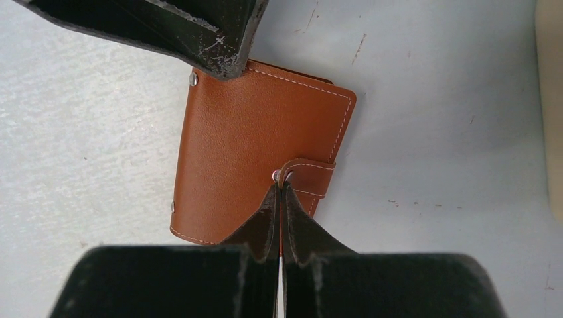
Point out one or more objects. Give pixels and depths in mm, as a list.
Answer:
- small snap strap (313, 177): 153 mm

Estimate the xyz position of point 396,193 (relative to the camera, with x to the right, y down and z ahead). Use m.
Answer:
(0.070, 0.022, 0.179)

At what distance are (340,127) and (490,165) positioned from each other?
10.4 centimetres

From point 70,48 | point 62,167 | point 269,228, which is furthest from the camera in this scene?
point 62,167

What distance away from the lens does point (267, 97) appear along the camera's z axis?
5.56 inches

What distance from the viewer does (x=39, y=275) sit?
0.187m

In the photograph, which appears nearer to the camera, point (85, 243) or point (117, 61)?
point (117, 61)

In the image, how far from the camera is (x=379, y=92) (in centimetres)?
15.5

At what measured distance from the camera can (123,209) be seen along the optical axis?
17.2 cm

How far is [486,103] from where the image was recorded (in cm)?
16.0

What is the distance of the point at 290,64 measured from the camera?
5.80 inches

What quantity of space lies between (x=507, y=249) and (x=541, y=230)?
0.025 metres

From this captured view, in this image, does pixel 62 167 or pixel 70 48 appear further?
pixel 62 167

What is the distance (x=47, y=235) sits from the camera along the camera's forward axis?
17.6cm

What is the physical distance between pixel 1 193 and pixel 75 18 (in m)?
0.152

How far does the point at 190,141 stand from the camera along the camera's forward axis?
15.0 cm

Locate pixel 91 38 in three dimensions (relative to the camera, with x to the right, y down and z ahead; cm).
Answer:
(-9.4, -5.9, 13.8)

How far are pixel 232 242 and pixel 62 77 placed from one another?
134 mm
